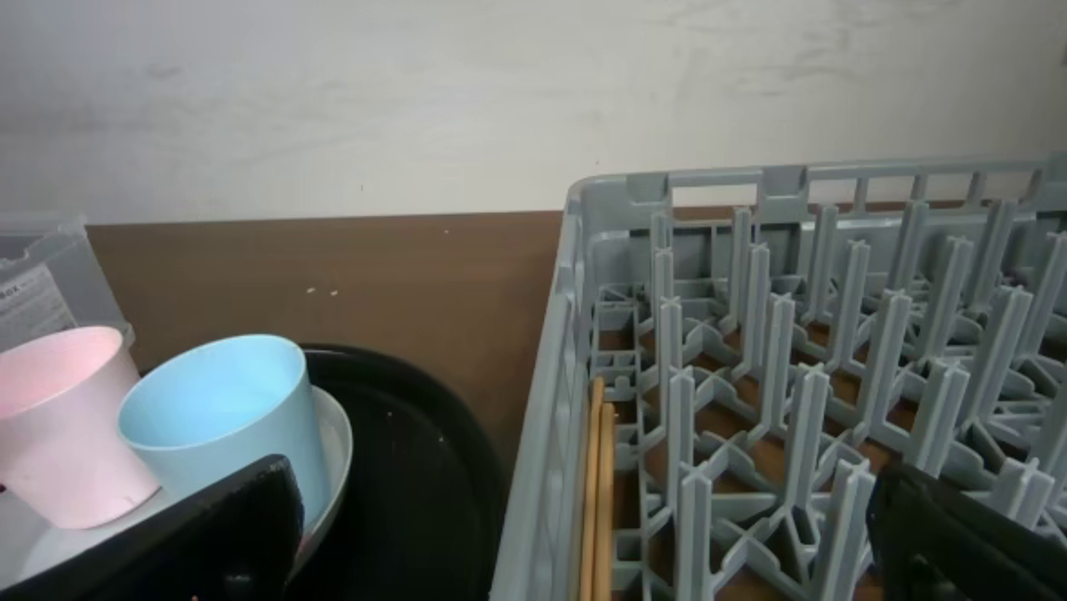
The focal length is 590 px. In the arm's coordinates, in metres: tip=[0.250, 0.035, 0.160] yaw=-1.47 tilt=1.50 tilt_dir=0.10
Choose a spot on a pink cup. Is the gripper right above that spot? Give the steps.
Pink cup: at (75, 472)
Spot straight below the gripper: below the image
Error right in the image: about -0.246 m
Error up in the image: about 0.128 m
Image right, in the arm's axes = (cos(yaw), sin(yaw)) = (cos(-1.47), sin(-1.47)) = (0.101, -0.995)
Image up, in the arm's axes = (-sin(yaw), cos(yaw)) = (0.995, 0.101)
Move = error right * image right + error up * image up = -0.246 * (0.101, -0.995) + 0.128 * (0.995, 0.101) = (0.103, 0.258) m
Goal = tip + move = (0.250, 0.035) + (0.103, 0.258) = (0.353, 0.293) m
Distance to move = sqrt(0.103^2 + 0.258^2) = 0.278 m
Lined up (within 0.02 m)? 0.278 >= 0.02, so no
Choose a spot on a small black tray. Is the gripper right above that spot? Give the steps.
Small black tray: at (409, 545)
Spot straight below the gripper: below the image
Error right in the image: about -0.095 m
Error up in the image: about 0.119 m
Image right, in the arm's axes = (cos(yaw), sin(yaw)) = (cos(-1.47), sin(-1.47)) = (0.101, -0.995)
Image up, in the arm's axes = (-sin(yaw), cos(yaw)) = (0.995, 0.101)
Move = error right * image right + error up * image up = -0.095 * (0.101, -0.995) + 0.119 * (0.995, 0.101) = (0.109, 0.107) m
Goal = tip + move = (0.250, 0.035) + (0.109, 0.107) = (0.359, 0.142) m
Distance to move = sqrt(0.109^2 + 0.107^2) = 0.153 m
Lined up (within 0.02 m)? 0.153 >= 0.02, so no
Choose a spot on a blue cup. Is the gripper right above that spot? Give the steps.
Blue cup: at (215, 413)
Spot straight below the gripper: below the image
Error right in the image: about -0.184 m
Error up in the image: about 0.148 m
Image right, in the arm's axes = (cos(yaw), sin(yaw)) = (cos(-1.47), sin(-1.47)) = (0.101, -0.995)
Image up, in the arm's axes = (-sin(yaw), cos(yaw)) = (0.995, 0.101)
Move = error right * image right + error up * image up = -0.184 * (0.101, -0.995) + 0.148 * (0.995, 0.101) = (0.129, 0.198) m
Goal = tip + move = (0.250, 0.035) + (0.129, 0.198) = (0.379, 0.233) m
Distance to move = sqrt(0.129^2 + 0.198^2) = 0.236 m
Lined up (within 0.02 m)? 0.236 >= 0.02, so no
